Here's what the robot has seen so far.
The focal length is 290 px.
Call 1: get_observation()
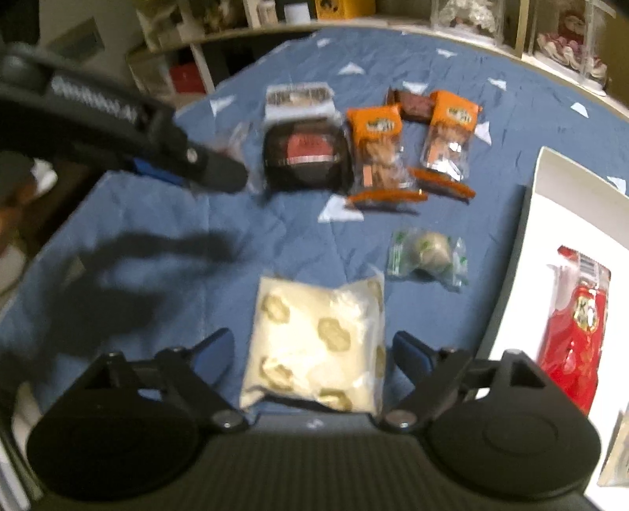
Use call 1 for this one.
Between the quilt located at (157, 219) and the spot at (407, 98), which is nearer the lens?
The quilt located at (157, 219).

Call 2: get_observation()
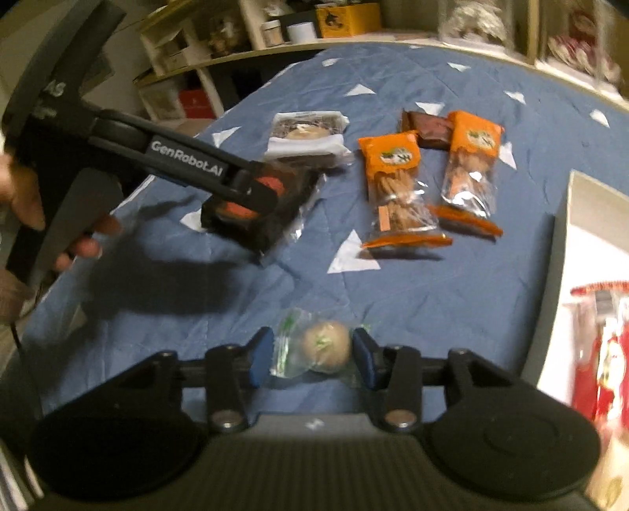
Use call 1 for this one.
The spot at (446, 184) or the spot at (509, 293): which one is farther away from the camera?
The spot at (446, 184).

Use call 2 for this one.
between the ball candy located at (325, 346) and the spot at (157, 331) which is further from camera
The spot at (157, 331).

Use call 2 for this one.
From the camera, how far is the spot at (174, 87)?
Around 1065 mm.

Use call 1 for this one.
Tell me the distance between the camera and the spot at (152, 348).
Around 185 mm.

